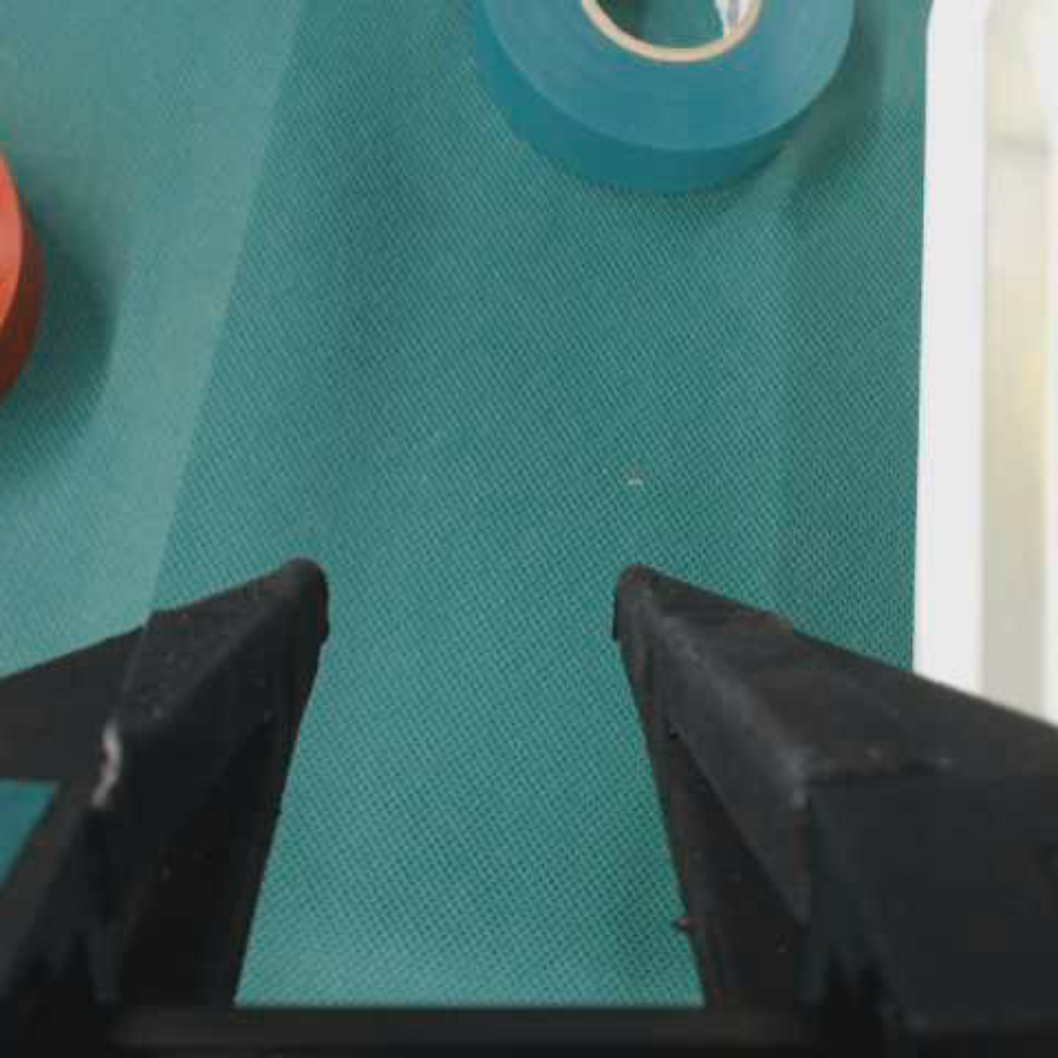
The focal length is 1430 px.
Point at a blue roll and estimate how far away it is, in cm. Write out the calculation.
Pixel: (631, 120)
Edge pixels: (492, 95), (818, 95)
Apparent size = 818 - 492 = 326 px
Physical size: about 6.0 cm
Depth = focal length * physical size / apparent size = 1430 * 6.0 / 326 = 26.3 cm
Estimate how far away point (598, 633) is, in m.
0.26
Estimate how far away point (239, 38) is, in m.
0.27
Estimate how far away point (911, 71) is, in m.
0.29
